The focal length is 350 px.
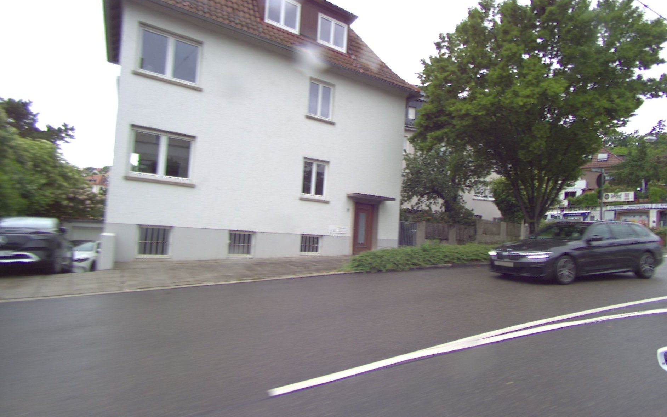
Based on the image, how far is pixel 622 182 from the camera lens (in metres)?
40.8

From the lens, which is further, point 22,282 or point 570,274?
point 570,274

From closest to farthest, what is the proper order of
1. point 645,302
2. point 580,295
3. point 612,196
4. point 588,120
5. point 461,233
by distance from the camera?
point 645,302
point 580,295
point 588,120
point 461,233
point 612,196

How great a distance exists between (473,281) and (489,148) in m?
11.6

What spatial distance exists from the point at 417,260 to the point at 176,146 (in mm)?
11001

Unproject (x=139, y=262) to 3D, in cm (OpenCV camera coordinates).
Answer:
(-549, 149, 991)

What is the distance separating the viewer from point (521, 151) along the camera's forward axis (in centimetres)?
1247

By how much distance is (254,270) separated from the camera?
9348 mm

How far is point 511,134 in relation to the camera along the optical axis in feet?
51.1

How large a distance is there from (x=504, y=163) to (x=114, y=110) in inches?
560

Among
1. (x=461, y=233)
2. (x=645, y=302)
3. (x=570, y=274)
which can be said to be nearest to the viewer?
(x=645, y=302)

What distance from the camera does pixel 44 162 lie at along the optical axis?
15.2 metres

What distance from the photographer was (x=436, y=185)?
2160 centimetres

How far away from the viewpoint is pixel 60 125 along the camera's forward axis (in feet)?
106

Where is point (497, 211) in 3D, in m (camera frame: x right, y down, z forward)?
(13.69, 0.26, 28.99)

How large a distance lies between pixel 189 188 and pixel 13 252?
4468 millimetres

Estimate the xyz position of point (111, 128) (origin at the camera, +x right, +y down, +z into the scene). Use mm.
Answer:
(-6346, -2201, 10054)

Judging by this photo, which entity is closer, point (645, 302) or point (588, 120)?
point (645, 302)

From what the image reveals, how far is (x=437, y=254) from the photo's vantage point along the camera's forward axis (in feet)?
38.6

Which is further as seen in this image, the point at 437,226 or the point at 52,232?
the point at 437,226

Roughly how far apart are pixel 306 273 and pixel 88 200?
12688mm

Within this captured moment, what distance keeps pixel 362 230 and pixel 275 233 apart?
4.06m

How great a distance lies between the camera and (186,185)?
11.1m
